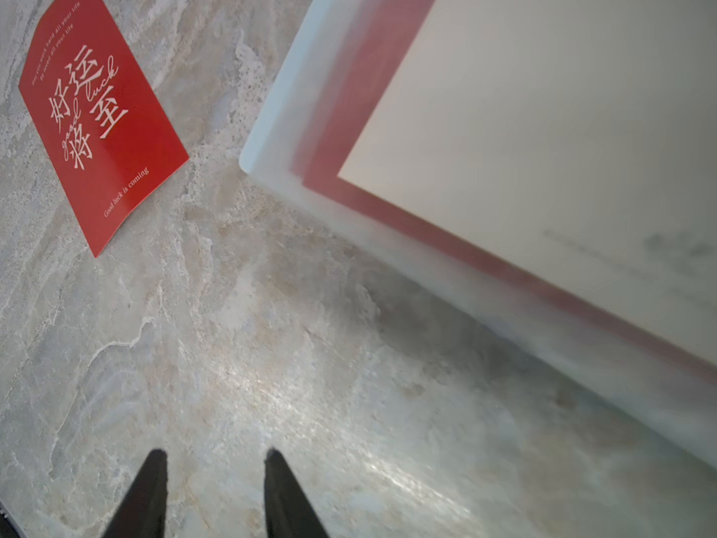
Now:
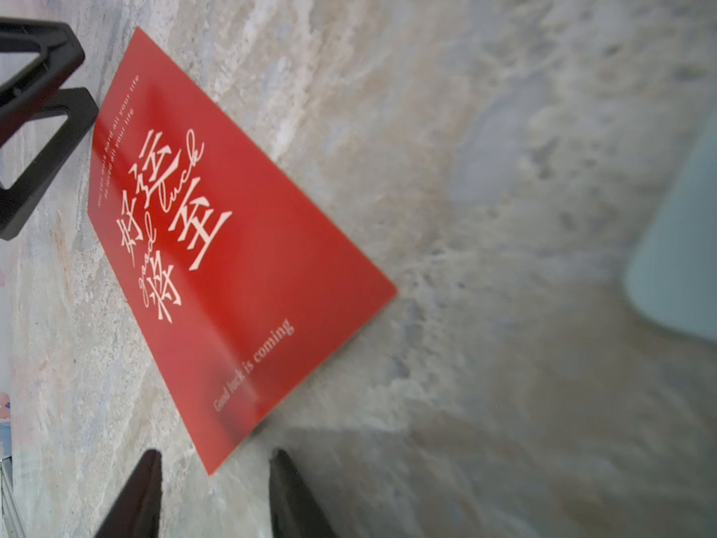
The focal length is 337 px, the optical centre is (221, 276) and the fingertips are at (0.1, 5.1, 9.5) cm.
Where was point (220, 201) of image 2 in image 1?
[122, 103]
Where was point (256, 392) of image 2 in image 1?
[127, 205]
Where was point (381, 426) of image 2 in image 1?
[176, 214]
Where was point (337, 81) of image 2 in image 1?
[183, 61]
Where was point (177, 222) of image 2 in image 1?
[96, 108]
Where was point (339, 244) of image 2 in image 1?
[172, 136]
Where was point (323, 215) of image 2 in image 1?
[169, 122]
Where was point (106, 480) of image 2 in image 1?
[13, 287]
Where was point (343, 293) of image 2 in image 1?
[170, 158]
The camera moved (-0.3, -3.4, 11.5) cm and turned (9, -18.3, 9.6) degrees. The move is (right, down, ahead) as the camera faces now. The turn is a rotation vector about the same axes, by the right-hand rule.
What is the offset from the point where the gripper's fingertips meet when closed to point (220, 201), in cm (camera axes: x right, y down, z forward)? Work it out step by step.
Match in image 1: (122, 103)
Lens distortion: small, but non-square pixels can throw off triangulation
Depth ~ 10.9 cm
Right of the camera = (x - centre x) * depth / focal length = (220 - 221) * 10.9 / 337 = 0.0 cm
Down from the camera = (y - centre y) * depth / focal length = (201 - 276) * 10.9 / 337 = -2.4 cm
From the fingertips = (right, down, depth) - fingertips = (0.0, -2.4, 10.9) - (0.1, 5.1, 9.5) = (-0.1, -7.5, 1.4) cm
Between the fingers? no
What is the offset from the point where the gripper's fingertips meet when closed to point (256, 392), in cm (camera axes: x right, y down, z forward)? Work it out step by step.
Match in image 1: (127, 205)
Lens distortion: small, but non-square pixels can throw off triangulation
Depth ~ 9.9 cm
Right of the camera ~ 1.0 cm
Down from the camera ~ 3.2 cm
From the fingertips = (right, down, depth) - fingertips = (1.0, 3.2, 9.9) - (0.1, 5.1, 9.5) = (0.9, -1.9, 0.4) cm
Between the fingers? maybe
